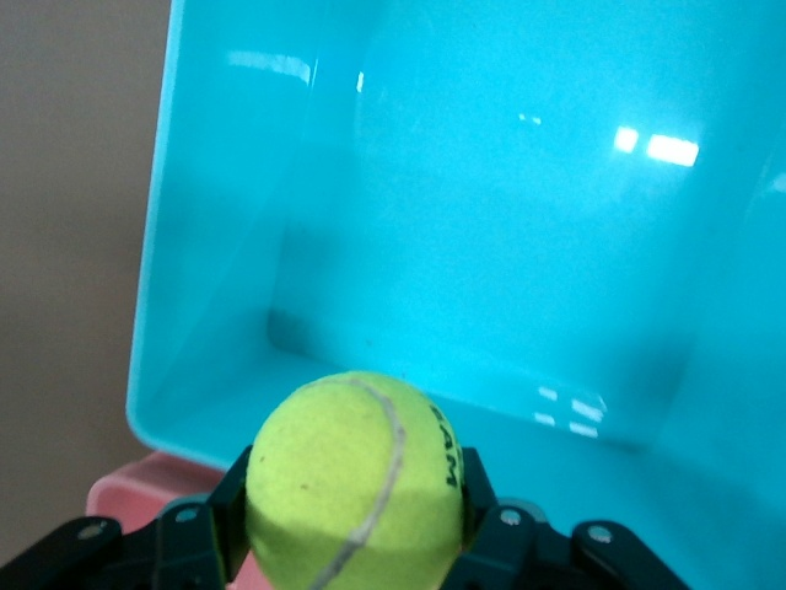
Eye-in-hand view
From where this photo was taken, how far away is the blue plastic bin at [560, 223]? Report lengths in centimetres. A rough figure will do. 24 cm from the camera.
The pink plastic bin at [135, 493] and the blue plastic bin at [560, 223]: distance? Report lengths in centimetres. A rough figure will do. About 22 cm, straight-line.
